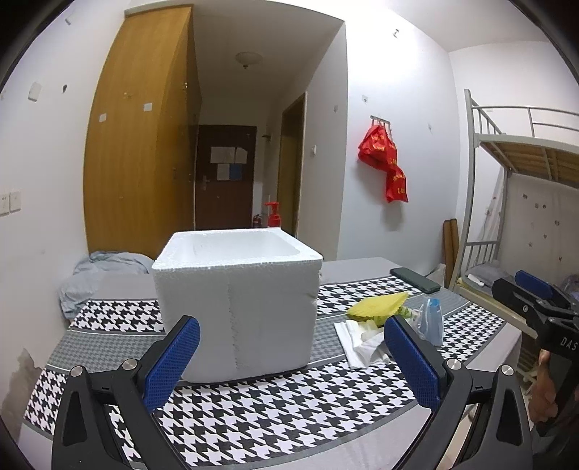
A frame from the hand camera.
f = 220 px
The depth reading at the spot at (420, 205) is 1.76 meters.
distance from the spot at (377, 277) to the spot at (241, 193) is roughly 3.54 meters
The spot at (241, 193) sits 3.79 meters from the camera.
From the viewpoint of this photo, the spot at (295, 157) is 2.64 meters away.
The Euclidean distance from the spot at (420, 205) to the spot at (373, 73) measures 1.23 meters.
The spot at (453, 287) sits 1.26 meters from the camera.
